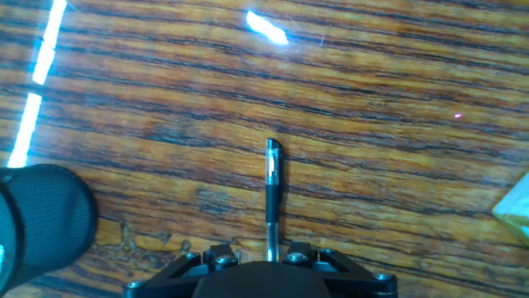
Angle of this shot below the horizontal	87°
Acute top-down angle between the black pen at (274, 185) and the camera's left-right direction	90°
